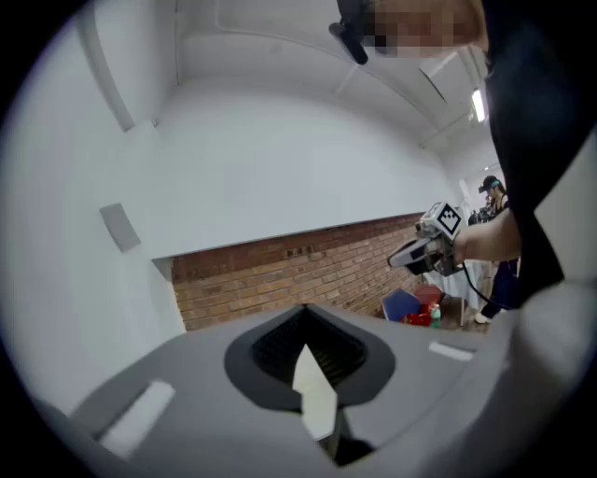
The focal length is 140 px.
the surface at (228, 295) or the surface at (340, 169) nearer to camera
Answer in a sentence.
Checking the surface at (228, 295) against the surface at (340, 169), the one with less depth is the surface at (228, 295).
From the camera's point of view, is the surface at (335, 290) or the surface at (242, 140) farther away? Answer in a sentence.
Seen from the camera, of the surface at (242, 140) and the surface at (335, 290) the further one is the surface at (335, 290).
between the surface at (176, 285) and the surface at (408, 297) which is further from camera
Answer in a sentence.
Of the surface at (176, 285) and the surface at (408, 297), the one with the larger depth is the surface at (408, 297).
